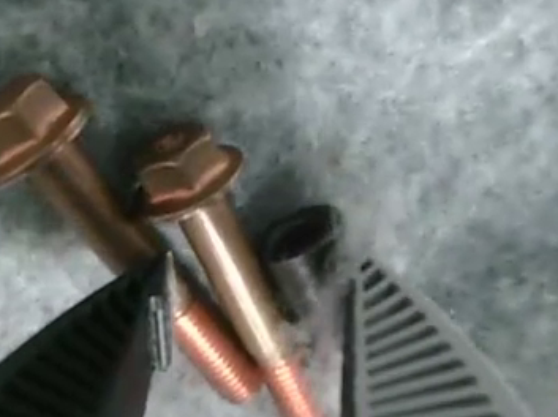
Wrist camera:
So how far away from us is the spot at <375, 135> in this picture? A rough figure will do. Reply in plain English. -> Estimated at 141 mm.
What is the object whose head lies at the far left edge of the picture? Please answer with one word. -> Bolt
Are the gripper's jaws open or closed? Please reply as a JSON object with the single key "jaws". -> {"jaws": "open"}
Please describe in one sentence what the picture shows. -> Two copper-coloured flanged bolts and a short, dark grey hollow cylinder lie on a mottled grey surface, with two dark gripper jaws reaching in from the bottom of the picture.
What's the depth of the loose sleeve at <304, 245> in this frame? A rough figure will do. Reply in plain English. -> It's about 134 mm away.
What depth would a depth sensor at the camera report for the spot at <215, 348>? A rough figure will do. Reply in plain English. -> 134 mm.
